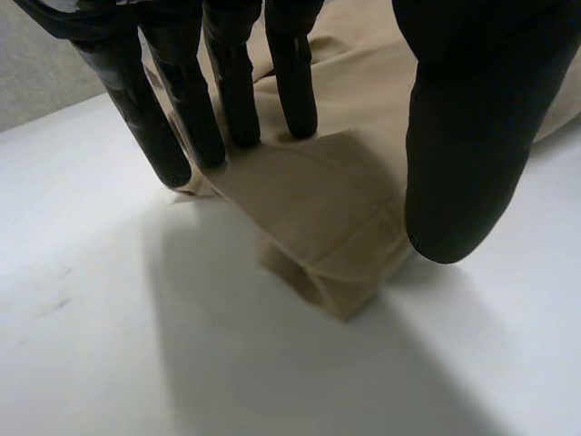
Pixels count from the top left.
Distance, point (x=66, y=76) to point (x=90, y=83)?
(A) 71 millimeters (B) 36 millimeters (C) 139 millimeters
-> B
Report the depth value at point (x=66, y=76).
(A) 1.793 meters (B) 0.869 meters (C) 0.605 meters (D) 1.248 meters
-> C
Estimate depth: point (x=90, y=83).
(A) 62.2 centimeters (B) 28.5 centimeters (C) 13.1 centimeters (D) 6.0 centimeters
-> A
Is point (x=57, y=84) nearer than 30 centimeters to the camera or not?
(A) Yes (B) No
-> B
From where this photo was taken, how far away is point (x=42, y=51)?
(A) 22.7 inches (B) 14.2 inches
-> A
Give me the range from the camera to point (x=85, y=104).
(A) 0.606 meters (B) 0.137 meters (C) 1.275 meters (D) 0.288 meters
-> A
